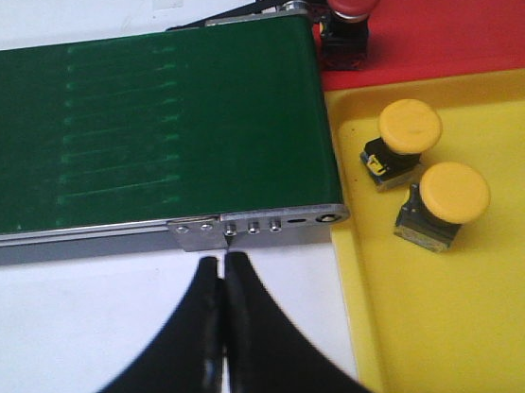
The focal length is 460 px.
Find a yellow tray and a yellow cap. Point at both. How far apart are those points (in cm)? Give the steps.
Yellow tray: pixel (437, 318), depth ≈ 31.3 cm
Yellow cap: pixel (454, 191), depth ≈ 27.0 cm
Gap across the image ≈ 8.8 cm
Depth gap = 31.3 - 27.0 = 4.3 cm
Straight-line distance = sqrt(gap across the image^2 + depth gap^2) = sqrt(8.8^2 + 4.3^2) = 9.8 cm
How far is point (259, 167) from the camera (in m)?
0.299
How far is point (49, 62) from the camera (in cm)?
34.9
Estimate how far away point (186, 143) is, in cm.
31.2
